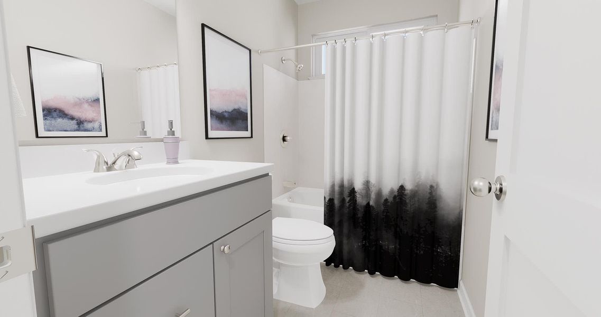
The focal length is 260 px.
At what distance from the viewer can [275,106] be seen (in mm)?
2354

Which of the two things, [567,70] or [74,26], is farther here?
[74,26]

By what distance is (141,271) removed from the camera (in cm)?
62

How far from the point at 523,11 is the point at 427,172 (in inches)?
53.1

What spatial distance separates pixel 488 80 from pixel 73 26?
1.85 m

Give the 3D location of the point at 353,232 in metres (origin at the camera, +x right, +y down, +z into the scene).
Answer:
(0.41, 0.57, 2.00)

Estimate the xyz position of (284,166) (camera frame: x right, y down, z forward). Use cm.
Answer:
(-16, 8, 256)

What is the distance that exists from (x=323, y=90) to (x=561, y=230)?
2452 millimetres

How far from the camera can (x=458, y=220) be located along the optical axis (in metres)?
1.76

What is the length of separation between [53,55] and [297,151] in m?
2.18

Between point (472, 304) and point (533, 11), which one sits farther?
point (472, 304)

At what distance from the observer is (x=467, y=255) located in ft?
5.52

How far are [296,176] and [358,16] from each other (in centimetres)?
174

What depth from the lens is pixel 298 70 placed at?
7.85 ft

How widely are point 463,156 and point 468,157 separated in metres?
0.04

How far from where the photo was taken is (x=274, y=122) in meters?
2.35

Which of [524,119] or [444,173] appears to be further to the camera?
[444,173]

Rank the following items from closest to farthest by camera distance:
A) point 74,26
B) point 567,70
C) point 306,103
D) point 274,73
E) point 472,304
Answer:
point 567,70, point 74,26, point 472,304, point 274,73, point 306,103

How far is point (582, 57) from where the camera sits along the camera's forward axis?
421 millimetres

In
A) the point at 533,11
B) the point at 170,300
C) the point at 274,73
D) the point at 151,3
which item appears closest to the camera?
the point at 533,11

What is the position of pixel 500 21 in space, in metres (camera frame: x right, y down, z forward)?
(0.93, -0.64, 1.21)

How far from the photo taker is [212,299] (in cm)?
85

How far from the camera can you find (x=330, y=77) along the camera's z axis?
1978 mm
